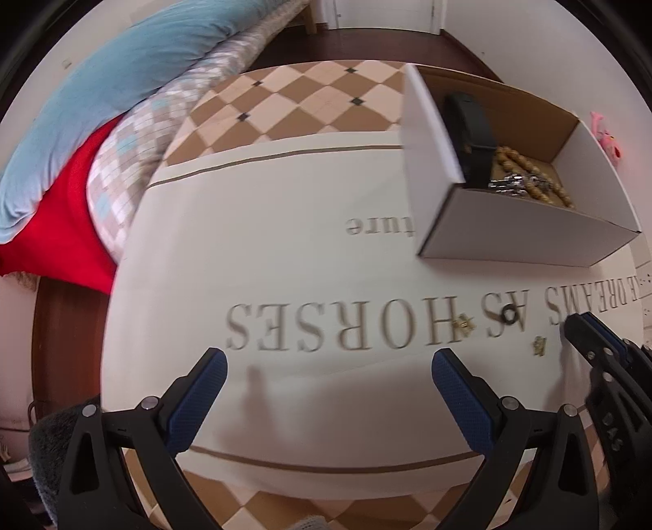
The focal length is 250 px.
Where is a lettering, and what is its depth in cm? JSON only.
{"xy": [404, 304], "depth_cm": 14.1}
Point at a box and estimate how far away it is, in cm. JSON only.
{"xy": [458, 223], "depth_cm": 10.6}
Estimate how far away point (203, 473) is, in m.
0.116
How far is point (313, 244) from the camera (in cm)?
16.0
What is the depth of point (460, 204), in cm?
9.1
